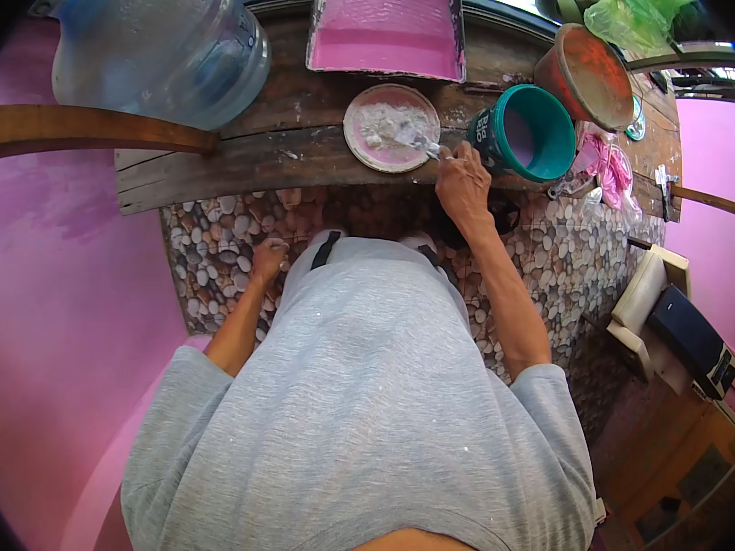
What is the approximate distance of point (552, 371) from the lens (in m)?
0.29

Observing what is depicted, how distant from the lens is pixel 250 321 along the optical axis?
42.0 cm

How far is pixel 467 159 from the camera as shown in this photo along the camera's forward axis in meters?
0.35

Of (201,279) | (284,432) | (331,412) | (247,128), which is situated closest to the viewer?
(284,432)

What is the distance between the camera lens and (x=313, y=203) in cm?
122.5

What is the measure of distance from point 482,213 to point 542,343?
0.20 meters

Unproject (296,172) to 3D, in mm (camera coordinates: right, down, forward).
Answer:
(-138, -200, 510)

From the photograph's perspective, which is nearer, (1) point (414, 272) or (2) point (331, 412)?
(2) point (331, 412)

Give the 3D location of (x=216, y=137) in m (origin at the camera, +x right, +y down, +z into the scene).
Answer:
(-0.301, -0.278, 0.457)

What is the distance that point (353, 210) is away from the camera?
1270mm

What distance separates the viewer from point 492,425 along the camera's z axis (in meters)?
0.19

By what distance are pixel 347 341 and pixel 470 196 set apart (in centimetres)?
25.1

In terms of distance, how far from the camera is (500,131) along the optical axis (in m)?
0.36

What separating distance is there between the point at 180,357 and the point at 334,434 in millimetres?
195

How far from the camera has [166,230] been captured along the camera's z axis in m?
1.22

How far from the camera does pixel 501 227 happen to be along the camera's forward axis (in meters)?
1.11

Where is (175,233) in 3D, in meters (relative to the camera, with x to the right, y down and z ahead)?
(-1.014, -0.227, 1.236)

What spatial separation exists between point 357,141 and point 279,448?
50.0cm

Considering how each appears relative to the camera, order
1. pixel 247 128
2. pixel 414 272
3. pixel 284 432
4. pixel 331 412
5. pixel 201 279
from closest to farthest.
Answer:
pixel 284 432 → pixel 331 412 → pixel 414 272 → pixel 247 128 → pixel 201 279

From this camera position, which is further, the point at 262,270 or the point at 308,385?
the point at 262,270

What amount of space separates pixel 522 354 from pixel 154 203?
2.616 feet

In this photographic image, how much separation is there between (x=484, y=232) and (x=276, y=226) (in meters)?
1.08

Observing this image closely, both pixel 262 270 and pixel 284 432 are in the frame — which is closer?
pixel 284 432
